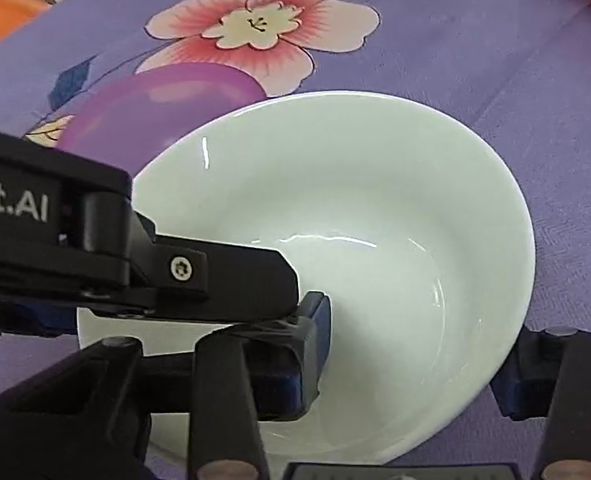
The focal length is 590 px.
**Depth of the surface at 112,151 from the viewer in mm? Answer in a sentence.**
From the viewpoint of this photo, the surface at 112,151 is 271 mm away.

**Distance from camera: which is greater, the surface at 416,75 or the surface at 536,289? Answer in a sentence.**
Checking the surface at 416,75 against the surface at 536,289, the farther from the camera turns out to be the surface at 416,75.

**depth check: the surface at 552,188 vs the surface at 349,35, which is farther
Answer in a sentence.**
Checking the surface at 552,188 against the surface at 349,35, the farther from the camera turns out to be the surface at 349,35.

**is the surface at 473,83 further away than 600 mm from cam**
nope

**Find the distance between the surface at 504,22 and the camera. Use mm. Use a full sentence.**
The camera's distance to the surface at 504,22 comes out to 336 mm.

